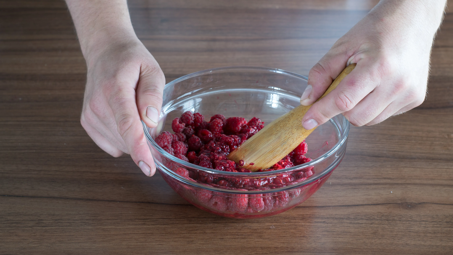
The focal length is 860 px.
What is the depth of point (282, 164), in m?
0.852
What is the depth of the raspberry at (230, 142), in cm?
86.7
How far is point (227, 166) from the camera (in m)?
0.815
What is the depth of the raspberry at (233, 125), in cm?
89.4
